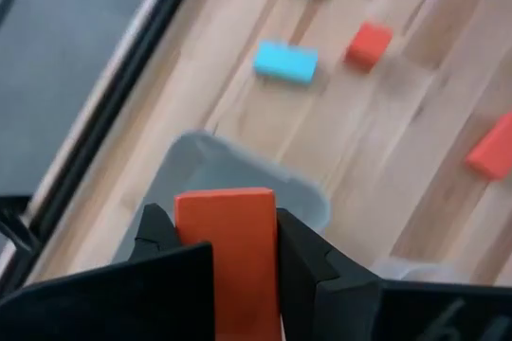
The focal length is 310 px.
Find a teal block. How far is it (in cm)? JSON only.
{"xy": [284, 62], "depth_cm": 30.8}
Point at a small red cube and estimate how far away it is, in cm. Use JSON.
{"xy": [371, 42], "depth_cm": 28.1}
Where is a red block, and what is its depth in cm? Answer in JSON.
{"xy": [499, 152], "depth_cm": 26.7}
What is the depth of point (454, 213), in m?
0.282
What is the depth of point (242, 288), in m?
0.086
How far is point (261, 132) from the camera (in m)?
0.320
